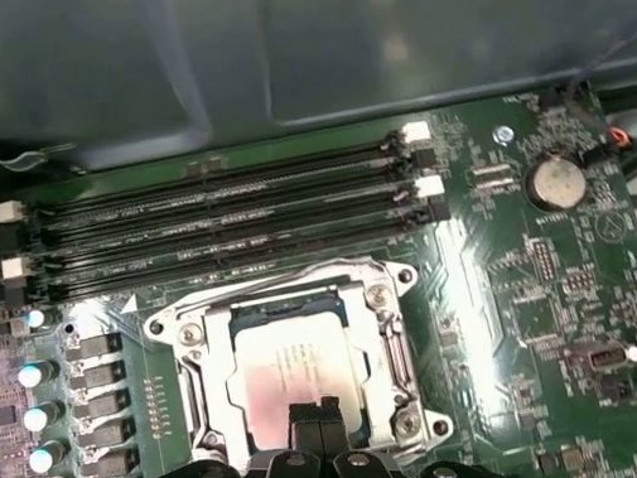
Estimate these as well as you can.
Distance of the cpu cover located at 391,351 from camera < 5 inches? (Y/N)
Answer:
N
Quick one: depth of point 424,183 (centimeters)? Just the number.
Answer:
18.0
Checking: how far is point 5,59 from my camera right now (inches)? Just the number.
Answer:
4.4
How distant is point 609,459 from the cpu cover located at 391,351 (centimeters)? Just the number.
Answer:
9.0
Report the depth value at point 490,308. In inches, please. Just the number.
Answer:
7.6
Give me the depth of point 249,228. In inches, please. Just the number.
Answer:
7.4
